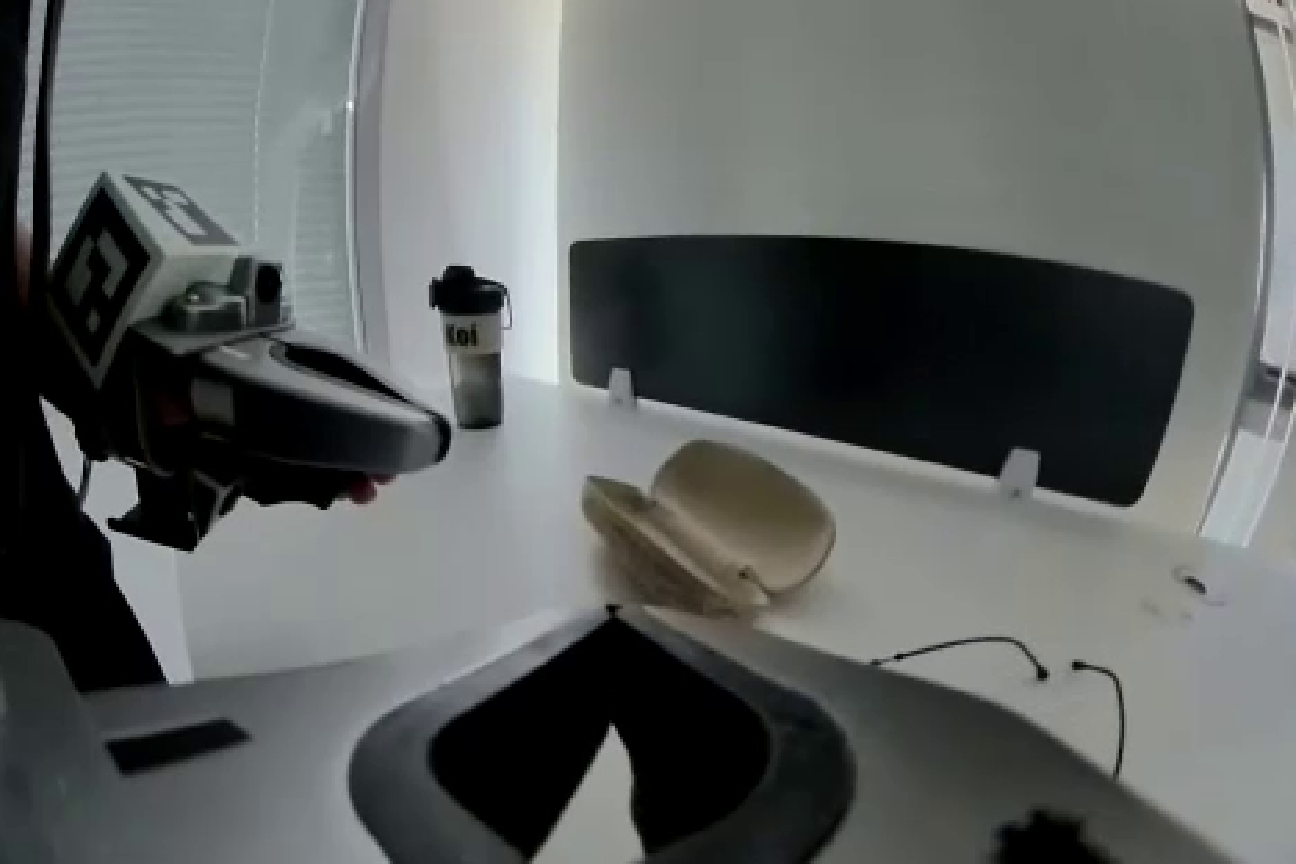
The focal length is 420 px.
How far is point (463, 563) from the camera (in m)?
0.303
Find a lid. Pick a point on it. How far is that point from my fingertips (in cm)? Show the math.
Where the fingertips would meet: pixel (592, 590), depth ~ 10.7 cm
Lid: pixel (463, 292), depth ~ 49.7 cm
Ahead = object depth - fingertip depth = 49.7 - 10.7 = 39.0 cm
Right of the fingertips ~ -18.6 cm
Down from the fingertips ~ -18.0 cm
Distance = sqrt(ahead**2 + right**2 + down**2) = sqrt(39.0**2 + (-18.6)**2 + (-18.0)**2) = 46.8 cm
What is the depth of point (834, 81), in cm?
51.4
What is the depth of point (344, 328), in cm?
64.6
